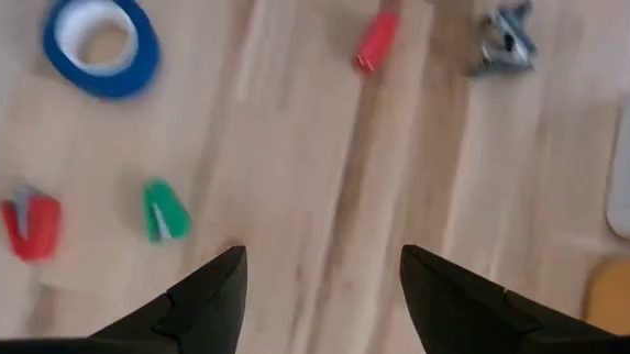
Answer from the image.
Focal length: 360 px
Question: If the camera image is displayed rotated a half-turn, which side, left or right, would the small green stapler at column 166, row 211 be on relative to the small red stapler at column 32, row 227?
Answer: left

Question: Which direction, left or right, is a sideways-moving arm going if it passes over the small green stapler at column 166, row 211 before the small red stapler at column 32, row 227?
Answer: left

